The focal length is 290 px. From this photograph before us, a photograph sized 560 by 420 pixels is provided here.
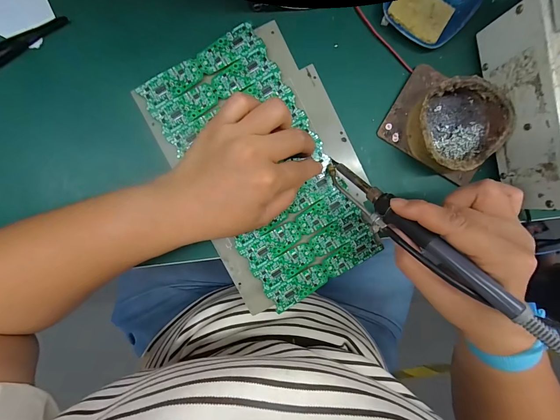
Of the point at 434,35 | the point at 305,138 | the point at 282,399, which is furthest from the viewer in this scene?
the point at 434,35

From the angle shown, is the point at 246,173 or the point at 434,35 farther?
the point at 434,35

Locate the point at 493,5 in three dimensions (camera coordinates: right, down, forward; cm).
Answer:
(21.4, -20.5, 28.8)

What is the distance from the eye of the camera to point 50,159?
0.982 ft

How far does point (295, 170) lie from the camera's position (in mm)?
234

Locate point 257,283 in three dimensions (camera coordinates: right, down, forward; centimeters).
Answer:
(-2.3, 7.5, 29.3)

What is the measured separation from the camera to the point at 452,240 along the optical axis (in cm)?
19.9

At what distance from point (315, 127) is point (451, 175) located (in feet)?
0.495

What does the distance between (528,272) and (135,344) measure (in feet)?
1.761

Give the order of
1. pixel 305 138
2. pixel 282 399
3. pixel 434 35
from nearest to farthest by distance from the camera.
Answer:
pixel 282 399, pixel 305 138, pixel 434 35

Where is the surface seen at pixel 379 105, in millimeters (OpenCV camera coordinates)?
(101, -106, 292)

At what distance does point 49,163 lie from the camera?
0.299 meters

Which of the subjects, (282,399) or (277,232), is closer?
(282,399)

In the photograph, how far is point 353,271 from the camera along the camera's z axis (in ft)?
1.582

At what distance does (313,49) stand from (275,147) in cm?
13.4

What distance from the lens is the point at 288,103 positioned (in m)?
0.279

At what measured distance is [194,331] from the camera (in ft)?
1.113

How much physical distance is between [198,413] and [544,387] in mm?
294

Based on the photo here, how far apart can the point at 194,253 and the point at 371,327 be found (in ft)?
1.119

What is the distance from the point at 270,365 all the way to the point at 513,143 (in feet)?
0.971

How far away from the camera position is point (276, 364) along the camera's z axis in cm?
22.5

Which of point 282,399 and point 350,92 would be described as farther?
point 350,92

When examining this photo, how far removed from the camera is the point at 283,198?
9.77 inches
